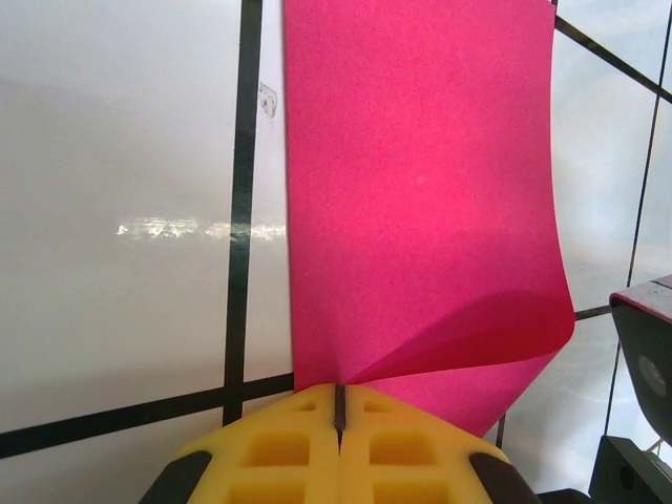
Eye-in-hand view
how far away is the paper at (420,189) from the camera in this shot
around 103 mm
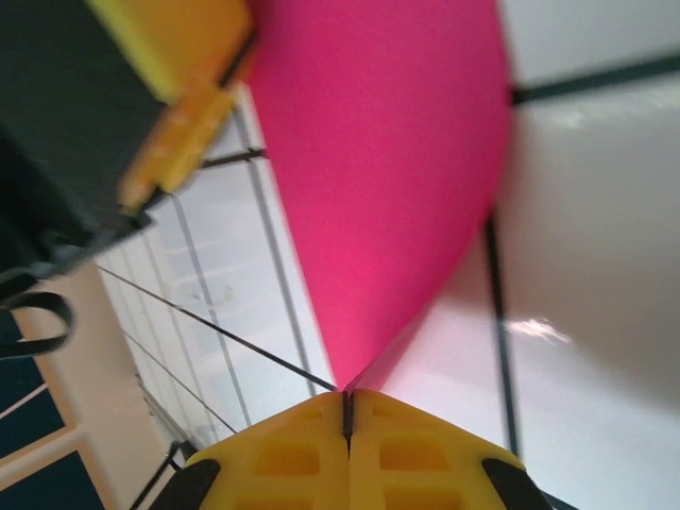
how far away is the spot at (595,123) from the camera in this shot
around 72 mm
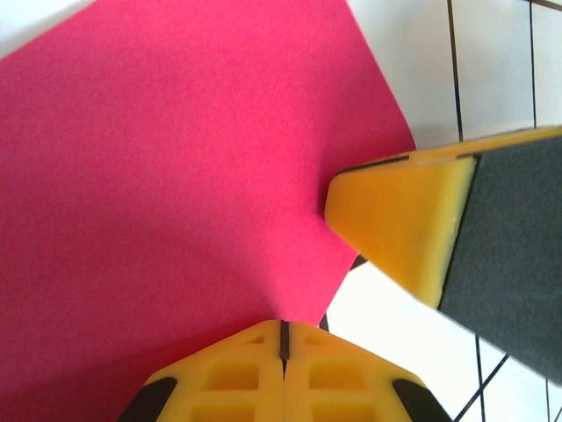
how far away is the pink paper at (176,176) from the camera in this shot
around 78 mm
